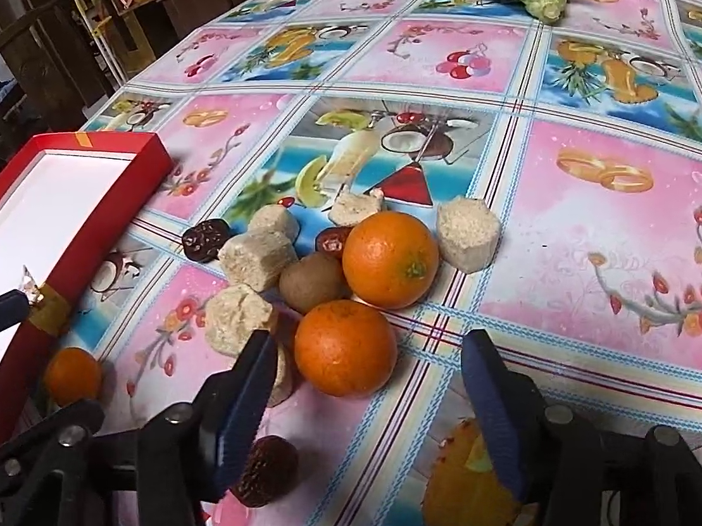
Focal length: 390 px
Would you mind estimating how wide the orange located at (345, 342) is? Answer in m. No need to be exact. 0.03 m.
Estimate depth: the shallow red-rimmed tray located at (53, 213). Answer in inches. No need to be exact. 10 in.
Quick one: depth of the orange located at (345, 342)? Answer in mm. 114 mm.
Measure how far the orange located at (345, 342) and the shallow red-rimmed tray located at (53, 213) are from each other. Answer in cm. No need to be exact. 29 cm.
